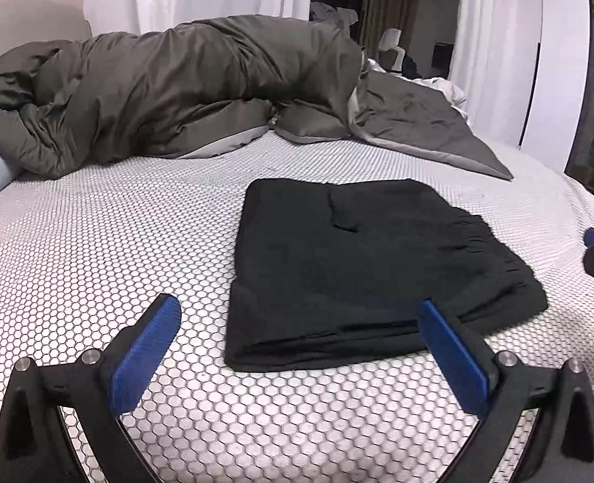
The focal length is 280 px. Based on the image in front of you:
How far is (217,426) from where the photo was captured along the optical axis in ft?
0.578

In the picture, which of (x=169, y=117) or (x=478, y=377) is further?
(x=169, y=117)

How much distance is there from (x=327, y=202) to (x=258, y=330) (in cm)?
22.8

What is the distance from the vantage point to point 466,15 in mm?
1980

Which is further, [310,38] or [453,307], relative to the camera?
[310,38]

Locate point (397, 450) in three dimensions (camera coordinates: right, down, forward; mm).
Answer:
(76, 162, 168)

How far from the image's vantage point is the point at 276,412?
19.3 cm

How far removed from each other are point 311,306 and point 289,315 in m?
0.023

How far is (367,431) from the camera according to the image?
0.602 ft

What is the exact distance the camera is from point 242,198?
18.27 inches

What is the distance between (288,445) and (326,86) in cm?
83.2

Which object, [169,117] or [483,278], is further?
[169,117]

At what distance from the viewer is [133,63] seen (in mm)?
488

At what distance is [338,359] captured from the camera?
0.231 m

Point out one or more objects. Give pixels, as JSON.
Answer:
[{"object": "bed", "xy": [100, 256]}]

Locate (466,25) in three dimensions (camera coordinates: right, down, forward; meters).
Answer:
(1.861, -2.324, 2.039)

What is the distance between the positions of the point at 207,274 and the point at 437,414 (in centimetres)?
27.3

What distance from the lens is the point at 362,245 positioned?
32.3cm
